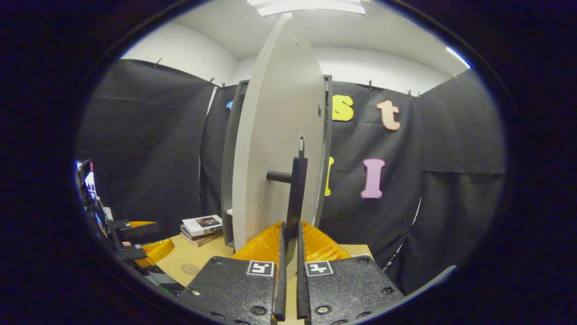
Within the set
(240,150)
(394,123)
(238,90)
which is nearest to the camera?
(240,150)

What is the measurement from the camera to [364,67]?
90.8cm

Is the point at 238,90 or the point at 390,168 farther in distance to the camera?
the point at 390,168

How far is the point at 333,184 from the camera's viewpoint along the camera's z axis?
3.025ft

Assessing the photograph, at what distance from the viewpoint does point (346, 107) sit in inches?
35.30

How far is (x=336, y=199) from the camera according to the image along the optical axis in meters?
0.91

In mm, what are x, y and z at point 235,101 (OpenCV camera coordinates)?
(-212, -285, 483)

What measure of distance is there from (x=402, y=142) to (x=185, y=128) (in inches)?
60.86

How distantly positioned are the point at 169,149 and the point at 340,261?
110.1cm

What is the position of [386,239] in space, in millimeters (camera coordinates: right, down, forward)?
(746, 637, 790)

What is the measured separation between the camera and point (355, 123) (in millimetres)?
884

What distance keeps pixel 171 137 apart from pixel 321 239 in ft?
3.58

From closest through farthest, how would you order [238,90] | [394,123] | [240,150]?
[240,150] < [238,90] < [394,123]

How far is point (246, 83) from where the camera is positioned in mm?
489

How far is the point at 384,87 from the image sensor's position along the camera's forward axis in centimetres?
81.8

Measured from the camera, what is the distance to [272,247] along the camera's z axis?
0.09 metres

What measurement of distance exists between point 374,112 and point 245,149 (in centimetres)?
104.9

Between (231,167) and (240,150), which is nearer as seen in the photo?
(240,150)

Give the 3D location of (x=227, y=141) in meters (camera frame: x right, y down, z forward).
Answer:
(-0.229, -0.100, 0.487)

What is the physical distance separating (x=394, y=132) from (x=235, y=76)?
1.64 metres

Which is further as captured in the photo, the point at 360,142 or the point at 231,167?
the point at 360,142

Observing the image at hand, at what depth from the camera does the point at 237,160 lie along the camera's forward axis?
11.1 centimetres

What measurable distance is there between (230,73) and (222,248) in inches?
73.14
